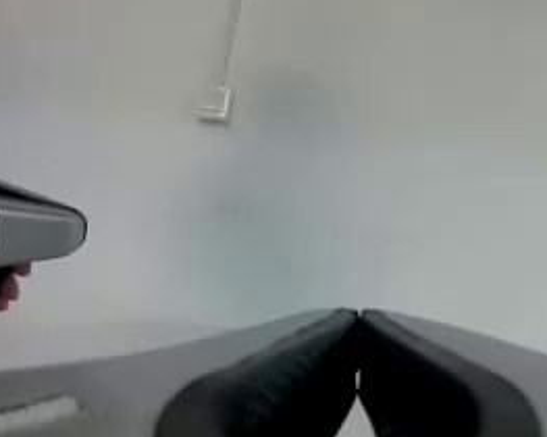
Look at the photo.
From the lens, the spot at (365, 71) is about 0.777 meters away.
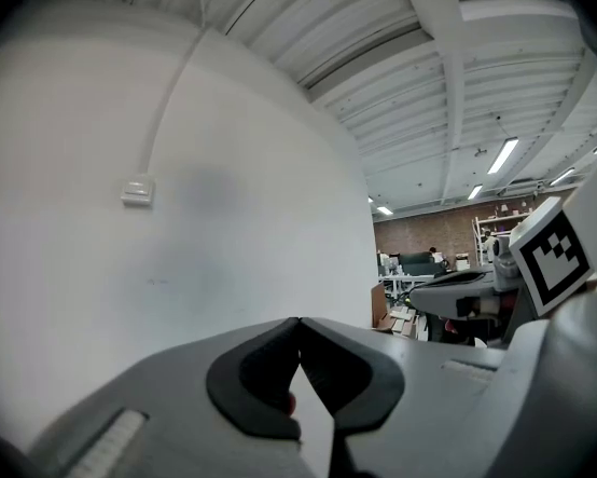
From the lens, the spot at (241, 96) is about 0.670 meters away.
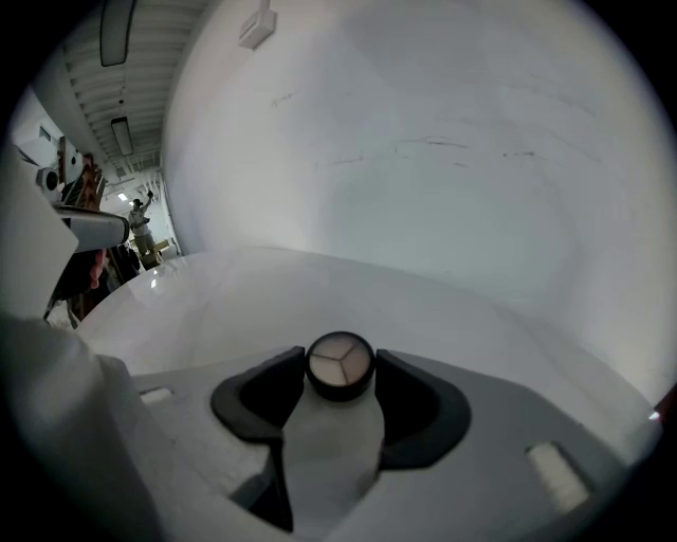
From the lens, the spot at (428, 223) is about 0.185 meters away.
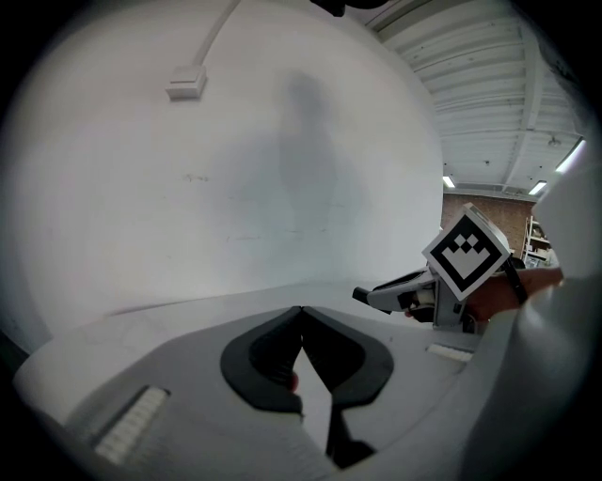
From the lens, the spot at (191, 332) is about 0.209 meters away.
